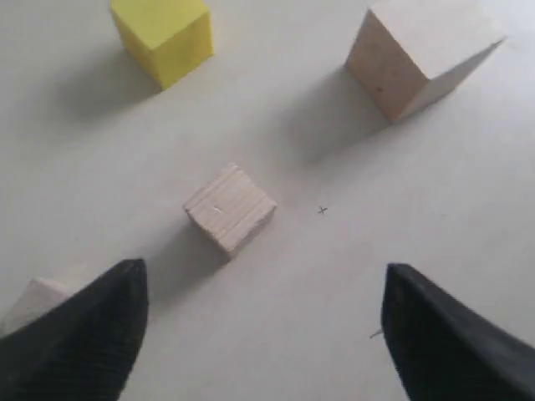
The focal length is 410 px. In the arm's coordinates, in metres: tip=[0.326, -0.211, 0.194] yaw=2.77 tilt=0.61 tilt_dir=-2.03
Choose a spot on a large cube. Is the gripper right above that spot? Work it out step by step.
Large cube: pixel (416, 48)
Going straight down, the gripper lands at: (251, 289)
Gap right in the picture ≈ 0.120 m
Gap up in the picture ≈ 0.177 m
Picture right, in the arm's axes = (cos(yaw), sin(yaw)) = (cos(2.77), sin(2.77)) = (-0.932, 0.363)
Picture up, in the arm's axes = (-sin(yaw), cos(yaw)) = (-0.363, -0.932)
Move = gap right × picture right + gap up × picture up = 0.120 × (-0.932, 0.363) + 0.177 × (-0.363, -0.932) = (-0.176, -0.121) m
Goal = tip + move = (0.326, -0.211) + (-0.176, -0.121) = (0.150, -0.332) m
Distance to move = √((-0.176)² + (-0.121)²) = 0.214 m
Lined up (within 0.02 m)? 0.214 ≥ 0.02, so no
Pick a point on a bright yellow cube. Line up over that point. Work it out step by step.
Bright yellow cube: pixel (165, 33)
Going straight down, the gripper lands at: (251, 289)
Gap right in the picture ≈ -0.071 m
Gap up in the picture ≈ 0.197 m
Picture right, in the arm's axes = (cos(yaw), sin(yaw)) = (cos(2.77), sin(2.77)) = (-0.932, 0.363)
Picture up, in the arm's axes = (-sin(yaw), cos(yaw)) = (-0.363, -0.932)
Move = gap right × picture right + gap up × picture up = -0.071 × (-0.932, 0.363) + 0.197 × (-0.363, -0.932) = (-0.005, -0.209) m
Goal = tip + move = (0.326, -0.211) + (-0.005, -0.209) = (0.321, -0.420) m
Distance to move = √((-0.005)² + (-0.209)²) = 0.209 m
Already lined up (within 0.02 m)? 0.209 ≥ 0.02, so no
